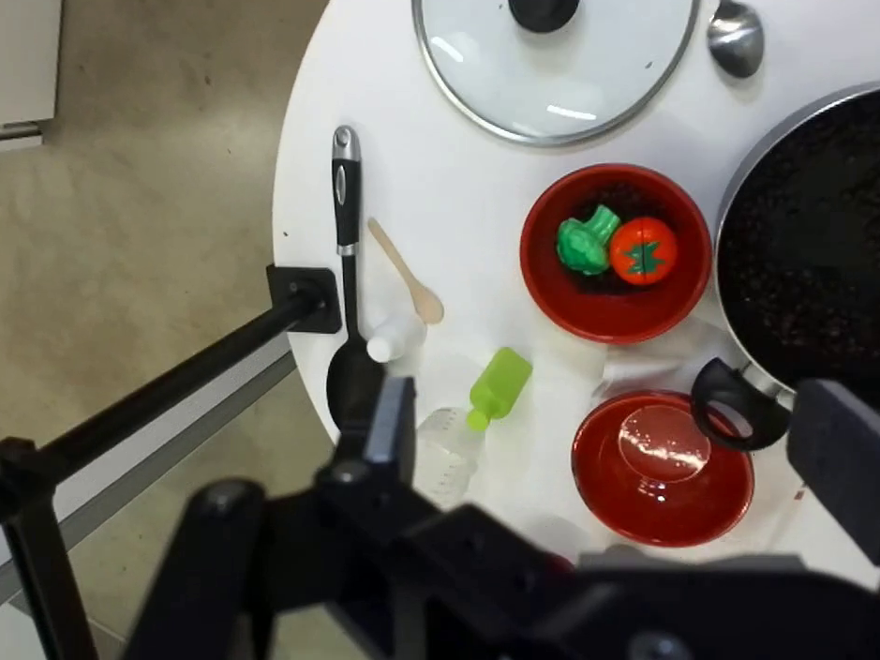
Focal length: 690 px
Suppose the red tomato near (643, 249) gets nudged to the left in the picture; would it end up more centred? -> yes
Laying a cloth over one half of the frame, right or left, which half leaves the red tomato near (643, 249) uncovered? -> left
